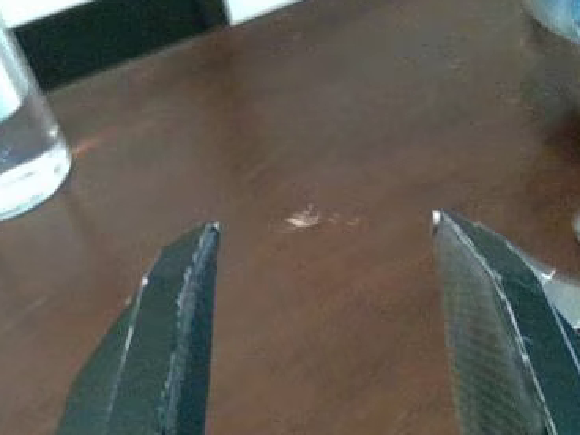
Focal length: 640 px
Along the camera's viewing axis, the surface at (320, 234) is 28.3 centimetres out.
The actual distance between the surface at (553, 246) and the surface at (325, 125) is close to 14.1 centimetres.
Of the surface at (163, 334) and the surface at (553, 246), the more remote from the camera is the surface at (553, 246).
